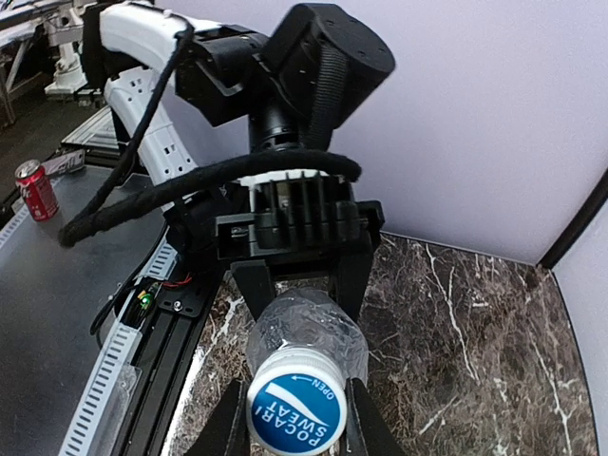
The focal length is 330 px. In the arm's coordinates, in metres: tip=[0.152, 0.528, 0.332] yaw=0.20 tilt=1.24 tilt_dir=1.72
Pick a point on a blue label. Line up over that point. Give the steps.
Blue label: pixel (296, 408)
Going straight down, the gripper lands at: (296, 393)
Gap right in the picture ≈ -0.002 m
Gap up in the picture ≈ -0.008 m
Picture right, in the arm's axes = (cos(yaw), sin(yaw)) = (cos(0.20), sin(0.20)) = (0.980, 0.199)
Picture up, in the arm's axes = (-sin(yaw), cos(yaw)) = (-0.199, 0.980)
Move = gap right × picture right + gap up × picture up = -0.002 × (0.980, 0.199) + (-0.008) × (-0.199, 0.980) = (0.000, -0.008) m
New position = tip + move = (0.152, 0.528) + (0.000, -0.008) = (0.152, 0.520) m
Length of the move = √(0.000² + (-0.008)²) = 0.008 m
Lined up to begin with (within 0.02 m)? 0.008 < 0.02, so yes
